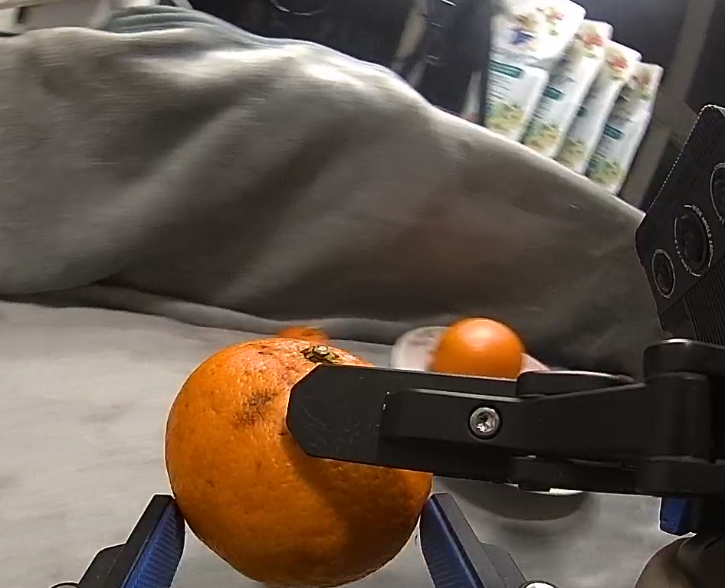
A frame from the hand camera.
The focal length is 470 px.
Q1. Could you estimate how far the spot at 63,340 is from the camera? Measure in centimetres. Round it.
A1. I'd estimate 26 cm.

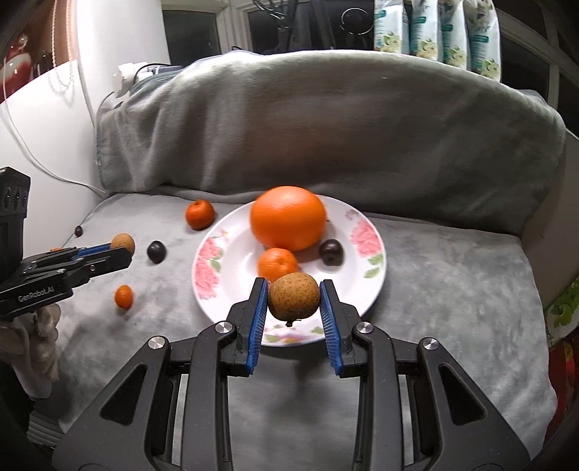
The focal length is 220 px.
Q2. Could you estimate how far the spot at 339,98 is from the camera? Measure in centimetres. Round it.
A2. I'd estimate 19 cm.

